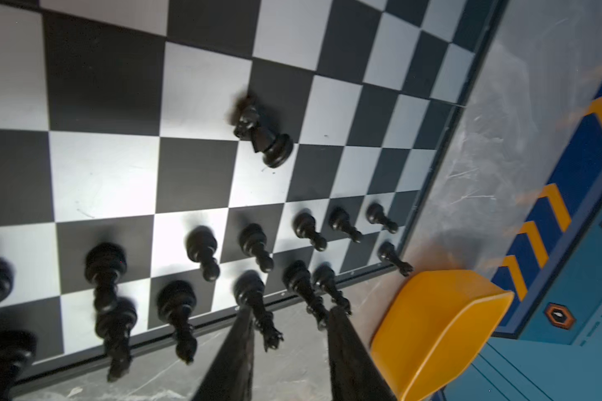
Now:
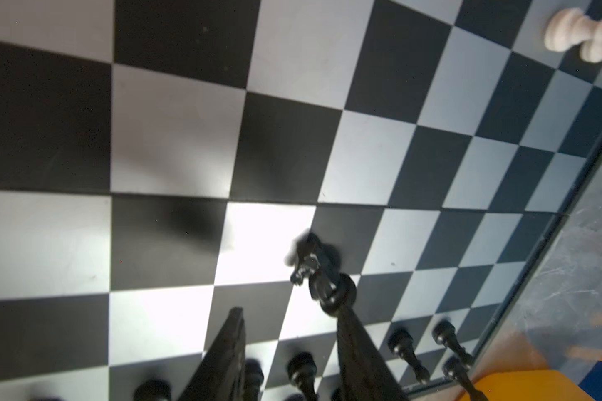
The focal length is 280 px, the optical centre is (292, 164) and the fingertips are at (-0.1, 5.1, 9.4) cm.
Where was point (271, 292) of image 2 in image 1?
[217, 152]
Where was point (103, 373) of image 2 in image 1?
[50, 231]
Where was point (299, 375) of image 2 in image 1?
[249, 242]
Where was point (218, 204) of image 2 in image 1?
[156, 44]
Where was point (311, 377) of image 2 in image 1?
[261, 245]
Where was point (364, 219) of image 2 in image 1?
[297, 83]
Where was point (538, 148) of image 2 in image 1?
[436, 35]
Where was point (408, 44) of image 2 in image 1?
out of view
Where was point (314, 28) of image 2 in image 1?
out of view
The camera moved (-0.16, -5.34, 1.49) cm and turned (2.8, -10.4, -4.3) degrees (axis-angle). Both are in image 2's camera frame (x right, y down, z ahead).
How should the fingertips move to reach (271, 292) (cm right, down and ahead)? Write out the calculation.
In image 1: (217, 152)
Lens distortion: small
With the camera's turn undone = (217, 152) rotated by (-2.8, 10.4, 4.3) degrees = (270, 162)
Disparity in y = 162 − 292 = -130 px
Pixels from centre = 162 − 164 = -2 px
Depth = (focal length × move down − pixels from centre × move ahead) / disparity = (280 × (-5.34) − (-2) × 1.49) / (-130) = (-1495.2 − (-2.98)) / (-130) = -1492.22 / (-130) = 11.5 cm
Right of the camera ≈ -0.9 cm
Down from the camera ≈ 4.9 cm
From the fingertips = (right, down, depth) − fingertips = (-0.9, 4.9, 11.5) − (-0.1, 5.1, 9.4) = (-0.8, -0.2, 2.1) cm
If I closed now, would that point be between the fingertips? no
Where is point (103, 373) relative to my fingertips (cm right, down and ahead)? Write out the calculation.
In image 1: (50, 231)
Lens distortion: small
With the camera's turn undone = (50, 231) rotated by (-2.8, 10.4, 4.3) degrees = (121, 222)
Disparity in y = 222 − 373 = -151 px
Pixels from centre = 222 − 164 = 58 px
Depth = (focal length × move down − pixels from centre × move ahead) / disparity = (280 × (-5.34) − 58 × 1.49) / (-151) = (-1495.2 − 86.42) / (-151) = -1581.62 / (-151) = 10.5 cm
Right of the camera ≈ -7.1 cm
Down from the camera ≈ 7.4 cm
From the fingertips = (right, down, depth) − fingertips = (-7.1, 7.4, 10.5) − (-0.1, 5.1, 9.4) = (-7.0, 2.3, 1.1) cm
If I closed now, would that point be between the fingertips? no
